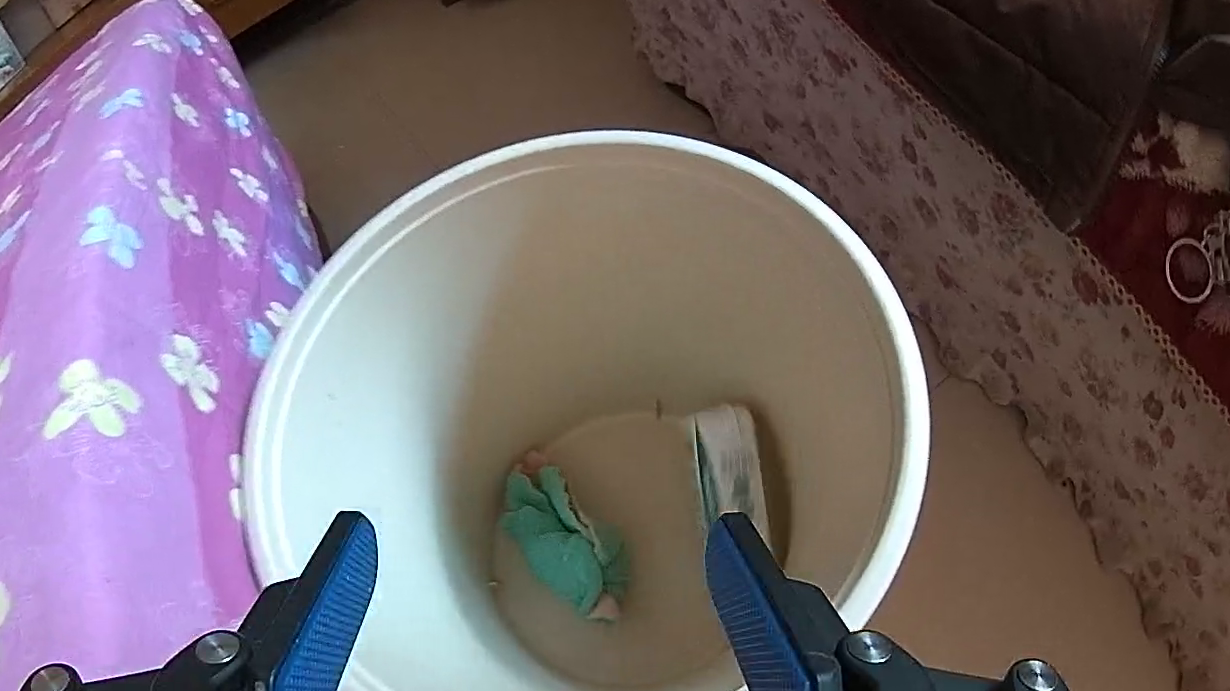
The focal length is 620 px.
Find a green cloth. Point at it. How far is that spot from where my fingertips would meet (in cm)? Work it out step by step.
Where the fingertips would meet: pixel (537, 538), depth ≈ 12.9 cm
Green cloth: pixel (573, 558), depth ≈ 39.9 cm
Forward = object depth - fingertip depth = 39.9 - 12.9 = 27.0 cm
Right of the fingertips ≈ 2.6 cm
Down from the fingertips ≈ 9.1 cm
Distance = √(forward² + right² + down²) = √(27.0² + 2.6² + 9.1²) = 28.6 cm
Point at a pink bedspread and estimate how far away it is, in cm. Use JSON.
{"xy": [84, 305], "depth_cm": 19.0}
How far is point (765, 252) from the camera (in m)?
0.26
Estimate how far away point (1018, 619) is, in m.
0.39
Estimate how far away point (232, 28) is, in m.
1.14
